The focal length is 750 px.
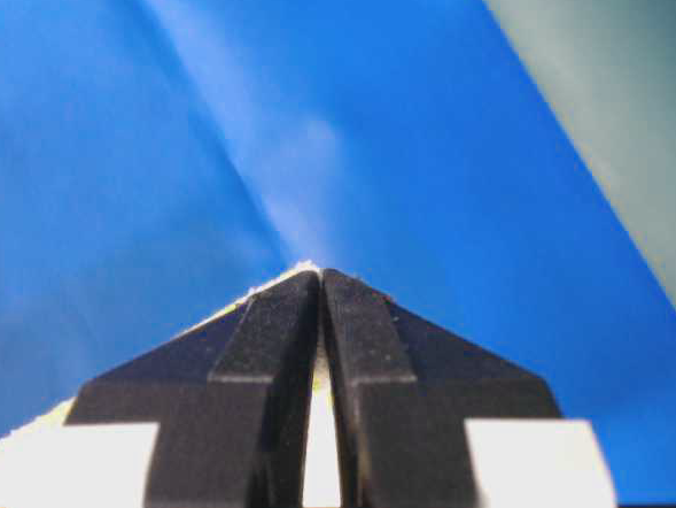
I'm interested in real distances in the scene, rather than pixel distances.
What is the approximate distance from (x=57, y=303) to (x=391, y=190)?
0.132 m

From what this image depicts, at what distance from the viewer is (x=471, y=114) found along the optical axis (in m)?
0.299

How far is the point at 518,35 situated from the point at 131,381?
0.257 m

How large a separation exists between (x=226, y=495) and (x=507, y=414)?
0.102 ft

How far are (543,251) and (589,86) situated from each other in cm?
6.6

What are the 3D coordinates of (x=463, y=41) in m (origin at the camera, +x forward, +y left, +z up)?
(0.307, -0.051, 0.087)

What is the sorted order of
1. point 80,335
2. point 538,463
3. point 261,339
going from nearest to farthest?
1. point 538,463
2. point 261,339
3. point 80,335

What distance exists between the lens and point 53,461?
71 mm

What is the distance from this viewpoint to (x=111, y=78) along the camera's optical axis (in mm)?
296

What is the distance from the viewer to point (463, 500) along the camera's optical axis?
69 millimetres

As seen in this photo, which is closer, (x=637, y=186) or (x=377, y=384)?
(x=377, y=384)

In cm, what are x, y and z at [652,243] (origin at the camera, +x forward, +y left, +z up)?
(27.6, -11.6, 0.4)

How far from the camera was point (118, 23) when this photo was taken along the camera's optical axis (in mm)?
303

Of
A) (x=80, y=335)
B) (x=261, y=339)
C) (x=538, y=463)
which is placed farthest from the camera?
(x=80, y=335)

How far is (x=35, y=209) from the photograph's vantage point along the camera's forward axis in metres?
0.282

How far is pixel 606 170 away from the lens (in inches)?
11.25

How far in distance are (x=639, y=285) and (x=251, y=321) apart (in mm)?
211

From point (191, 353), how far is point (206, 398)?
16mm

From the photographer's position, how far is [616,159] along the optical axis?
11.15 inches

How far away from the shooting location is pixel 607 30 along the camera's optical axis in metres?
0.287

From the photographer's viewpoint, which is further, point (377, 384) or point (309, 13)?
point (309, 13)

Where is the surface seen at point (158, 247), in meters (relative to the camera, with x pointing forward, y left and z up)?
(0.280, 0.067, 0.002)
